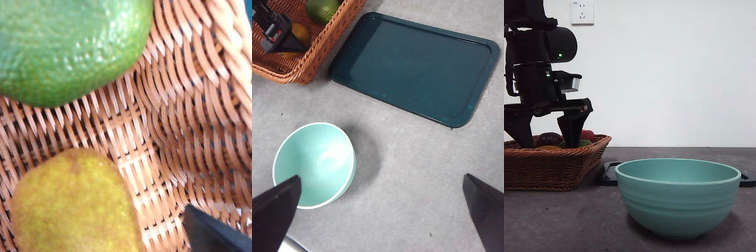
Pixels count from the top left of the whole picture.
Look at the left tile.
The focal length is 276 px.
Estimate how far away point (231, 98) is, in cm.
10.5
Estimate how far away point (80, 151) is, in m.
0.132
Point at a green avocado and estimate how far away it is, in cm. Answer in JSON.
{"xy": [53, 46], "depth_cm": 10.2}
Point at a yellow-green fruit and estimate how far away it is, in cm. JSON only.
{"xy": [78, 223], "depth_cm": 11.3}
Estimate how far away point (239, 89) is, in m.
0.102
